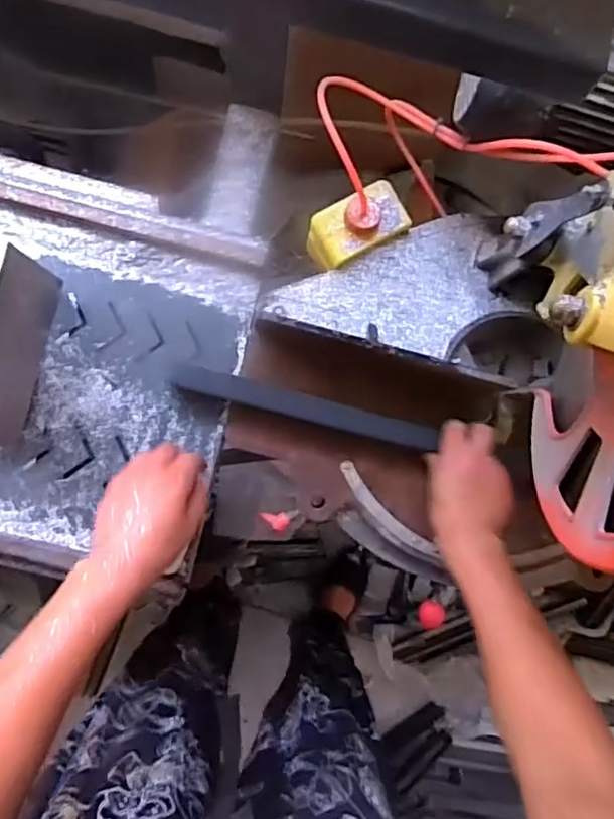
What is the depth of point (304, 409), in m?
0.672
